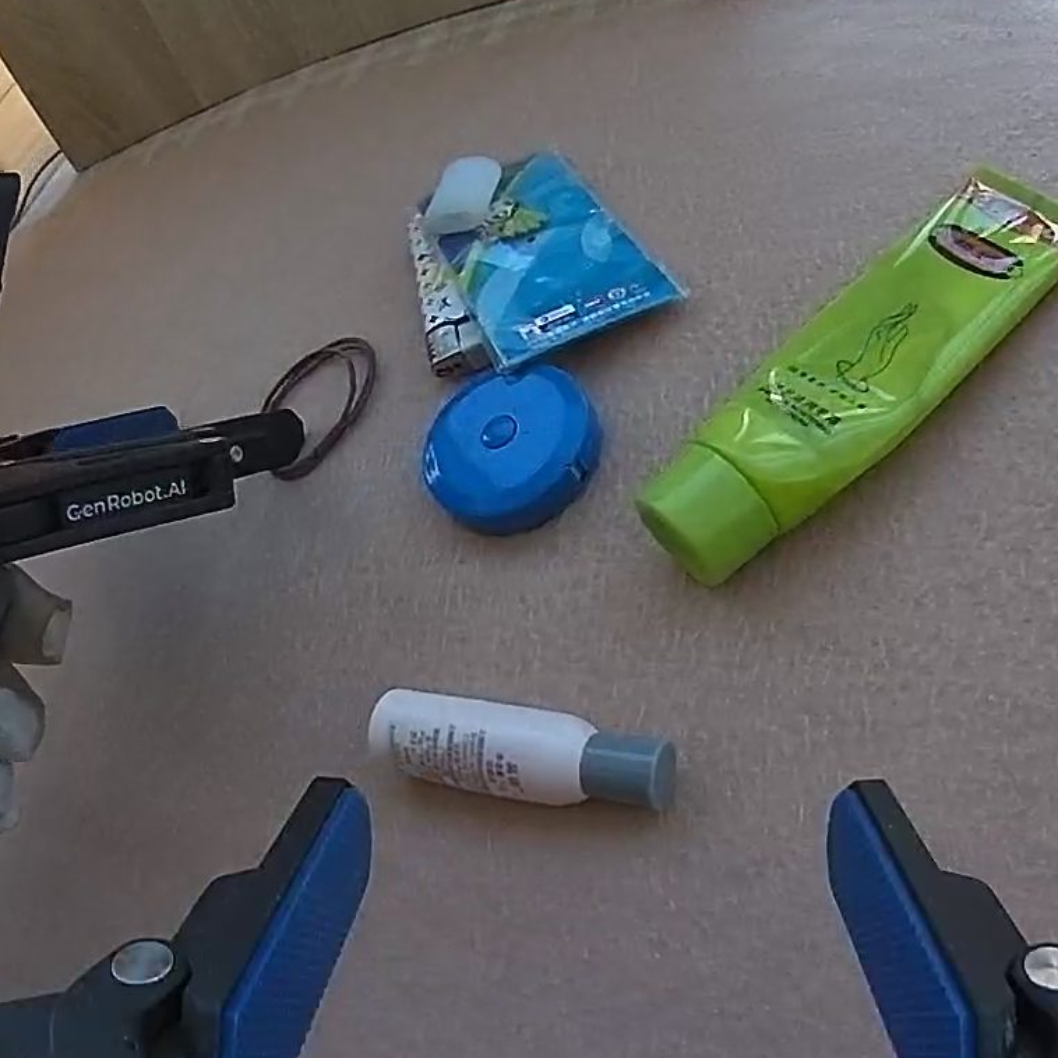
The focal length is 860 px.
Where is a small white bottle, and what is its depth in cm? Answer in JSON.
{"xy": [508, 750], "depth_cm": 18.4}
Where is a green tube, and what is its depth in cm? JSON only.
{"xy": [857, 378], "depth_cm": 19.7}
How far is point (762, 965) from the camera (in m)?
0.16
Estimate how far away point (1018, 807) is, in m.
0.16
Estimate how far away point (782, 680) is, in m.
0.19
